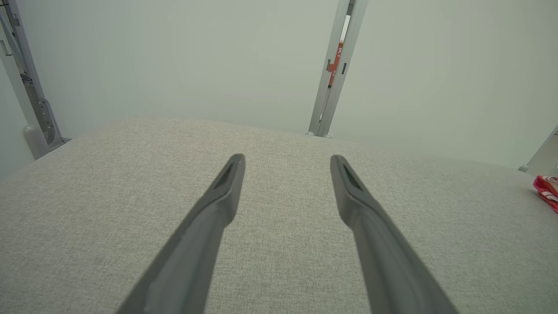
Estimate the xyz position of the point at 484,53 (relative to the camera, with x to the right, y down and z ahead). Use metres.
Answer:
(0.676, -0.318, 0.677)

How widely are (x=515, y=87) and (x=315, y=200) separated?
97.3 cm

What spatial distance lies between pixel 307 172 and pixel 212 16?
581 millimetres

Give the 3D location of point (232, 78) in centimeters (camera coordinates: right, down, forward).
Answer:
(-16.6, -24.2, 71.9)

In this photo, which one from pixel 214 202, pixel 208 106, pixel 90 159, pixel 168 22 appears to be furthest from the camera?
pixel 208 106

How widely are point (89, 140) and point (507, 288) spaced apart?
0.614 m

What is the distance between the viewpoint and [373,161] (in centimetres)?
40.6

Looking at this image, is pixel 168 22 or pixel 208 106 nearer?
pixel 168 22

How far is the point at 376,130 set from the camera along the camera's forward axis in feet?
2.671

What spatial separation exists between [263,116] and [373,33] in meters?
0.442

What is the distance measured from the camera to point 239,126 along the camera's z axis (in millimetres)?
474

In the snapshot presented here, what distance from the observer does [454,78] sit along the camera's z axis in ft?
2.359

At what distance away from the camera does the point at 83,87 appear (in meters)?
0.730

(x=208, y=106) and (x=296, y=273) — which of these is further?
(x=208, y=106)

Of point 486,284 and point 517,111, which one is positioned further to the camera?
point 517,111

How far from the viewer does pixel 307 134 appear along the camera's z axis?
0.821 m

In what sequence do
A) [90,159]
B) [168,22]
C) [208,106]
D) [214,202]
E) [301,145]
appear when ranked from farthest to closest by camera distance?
[208,106]
[168,22]
[301,145]
[90,159]
[214,202]

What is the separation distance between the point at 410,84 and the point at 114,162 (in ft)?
2.773

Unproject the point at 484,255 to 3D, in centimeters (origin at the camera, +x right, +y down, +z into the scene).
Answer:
(24.7, 13.0, 24.7)

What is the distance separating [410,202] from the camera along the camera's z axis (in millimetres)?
309

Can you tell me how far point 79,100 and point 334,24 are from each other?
939mm

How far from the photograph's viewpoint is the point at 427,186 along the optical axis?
0.356 meters

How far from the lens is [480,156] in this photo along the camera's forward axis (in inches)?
34.67
